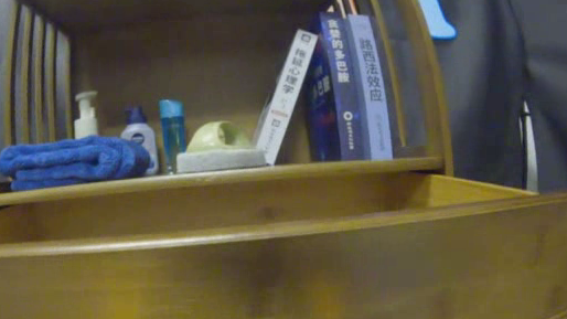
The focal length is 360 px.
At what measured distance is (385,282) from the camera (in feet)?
0.446

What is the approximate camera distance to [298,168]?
13.87 inches

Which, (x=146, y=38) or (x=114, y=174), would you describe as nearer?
(x=114, y=174)

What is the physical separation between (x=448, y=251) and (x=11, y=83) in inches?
21.51

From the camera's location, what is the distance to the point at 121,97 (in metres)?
0.661

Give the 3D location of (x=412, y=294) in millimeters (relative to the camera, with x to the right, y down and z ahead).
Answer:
(57, 63, 138)

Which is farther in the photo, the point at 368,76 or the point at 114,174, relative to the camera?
the point at 368,76

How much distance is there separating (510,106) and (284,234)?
3.395ft

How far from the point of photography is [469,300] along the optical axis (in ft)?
0.474

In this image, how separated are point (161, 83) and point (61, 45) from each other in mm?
230

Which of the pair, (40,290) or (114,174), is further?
(114,174)

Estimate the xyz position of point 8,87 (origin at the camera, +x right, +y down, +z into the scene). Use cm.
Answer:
(-37.1, -13.8, 39.1)

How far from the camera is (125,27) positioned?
25.78 inches

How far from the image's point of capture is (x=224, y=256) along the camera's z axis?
12.4 cm

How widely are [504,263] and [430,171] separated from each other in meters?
0.248

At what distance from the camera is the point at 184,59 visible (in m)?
0.685

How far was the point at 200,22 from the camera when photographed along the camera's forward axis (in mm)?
692

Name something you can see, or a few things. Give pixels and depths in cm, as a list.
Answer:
- drawer (222, 296): 12.4 cm
- blue towel (73, 160): 35.8 cm
- countertop (212, 174): 33.3 cm
